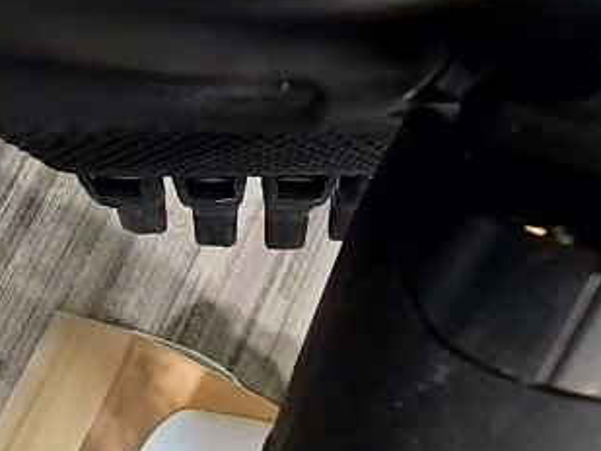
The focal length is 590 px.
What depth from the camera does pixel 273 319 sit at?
2.162 feet

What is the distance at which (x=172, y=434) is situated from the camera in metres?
0.375

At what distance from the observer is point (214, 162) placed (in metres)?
0.101

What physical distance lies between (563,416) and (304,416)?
0.029 metres

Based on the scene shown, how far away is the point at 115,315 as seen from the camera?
541 mm

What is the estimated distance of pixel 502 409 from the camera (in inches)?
2.39

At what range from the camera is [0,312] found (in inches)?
19.03

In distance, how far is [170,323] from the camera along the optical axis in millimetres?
575

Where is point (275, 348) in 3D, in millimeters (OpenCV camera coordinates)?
(-29, 144, 663)

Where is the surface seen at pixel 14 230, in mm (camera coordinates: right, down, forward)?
(-244, 5, 490)

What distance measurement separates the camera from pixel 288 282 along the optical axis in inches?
26.47

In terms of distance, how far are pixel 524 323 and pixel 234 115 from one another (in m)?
0.037

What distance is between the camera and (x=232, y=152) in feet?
0.322

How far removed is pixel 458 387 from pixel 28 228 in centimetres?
50.3

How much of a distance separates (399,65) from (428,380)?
3.2cm

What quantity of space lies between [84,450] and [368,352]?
0.377 m

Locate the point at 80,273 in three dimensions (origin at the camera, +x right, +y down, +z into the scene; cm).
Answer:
(-20.0, 4.5, 52.2)
